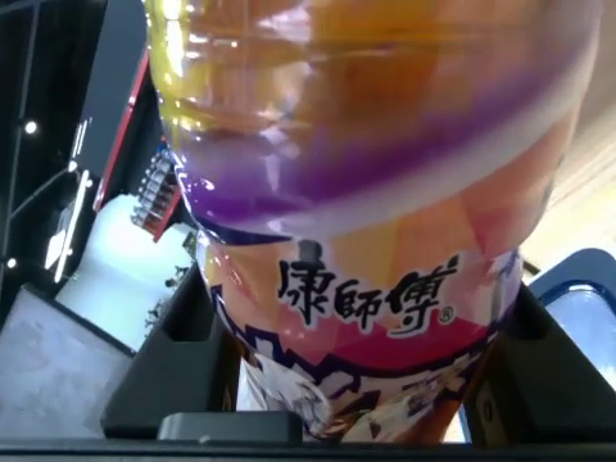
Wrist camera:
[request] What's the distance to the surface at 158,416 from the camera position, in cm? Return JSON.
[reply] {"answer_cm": 6.8}
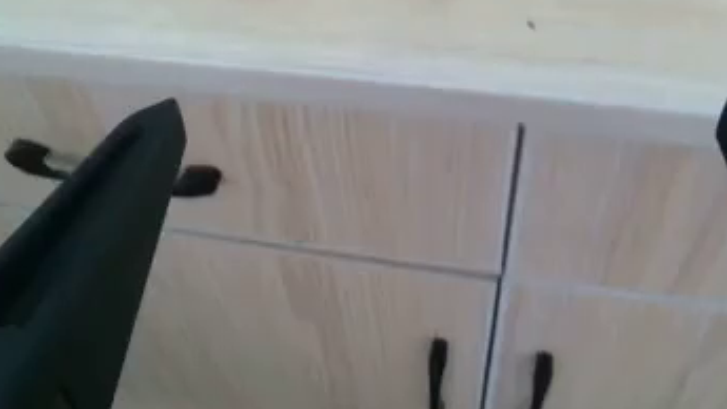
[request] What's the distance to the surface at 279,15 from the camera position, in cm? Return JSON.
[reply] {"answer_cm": 35.8}
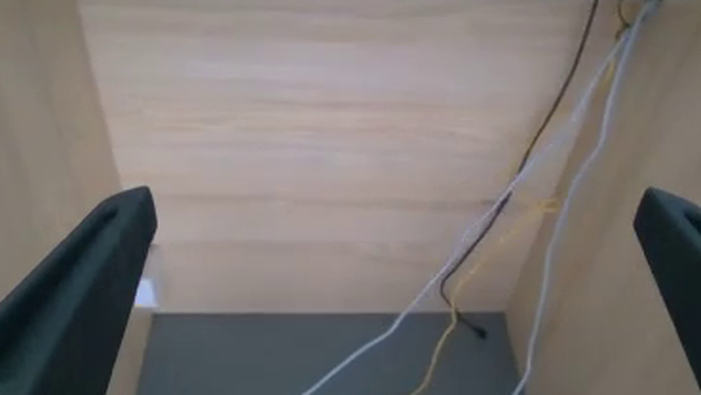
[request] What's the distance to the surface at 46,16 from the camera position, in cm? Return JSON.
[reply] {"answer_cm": 72.5}
